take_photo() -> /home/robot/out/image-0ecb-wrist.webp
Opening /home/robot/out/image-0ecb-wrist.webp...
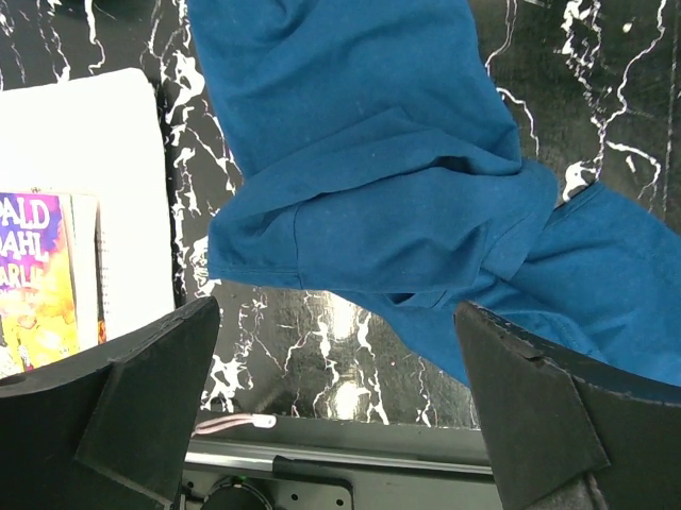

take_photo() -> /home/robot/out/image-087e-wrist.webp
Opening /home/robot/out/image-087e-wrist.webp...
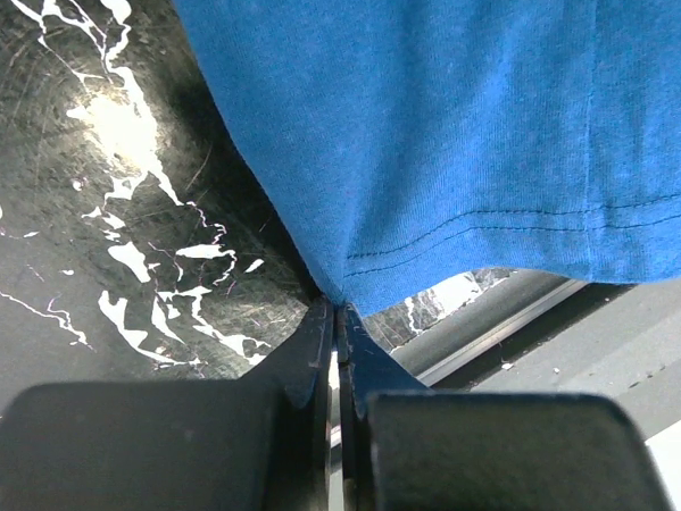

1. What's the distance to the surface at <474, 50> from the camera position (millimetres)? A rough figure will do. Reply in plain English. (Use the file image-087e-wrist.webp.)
The depth is 105 millimetres.
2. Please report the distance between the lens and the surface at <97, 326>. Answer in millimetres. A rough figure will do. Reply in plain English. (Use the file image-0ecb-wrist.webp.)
Approximately 371 millimetres.
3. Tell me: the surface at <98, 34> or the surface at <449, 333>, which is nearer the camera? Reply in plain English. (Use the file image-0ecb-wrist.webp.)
The surface at <449, 333>, I think.
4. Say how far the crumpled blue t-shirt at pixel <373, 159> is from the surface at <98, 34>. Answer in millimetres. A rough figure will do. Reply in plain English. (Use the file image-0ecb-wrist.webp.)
I'd say 281 millimetres.
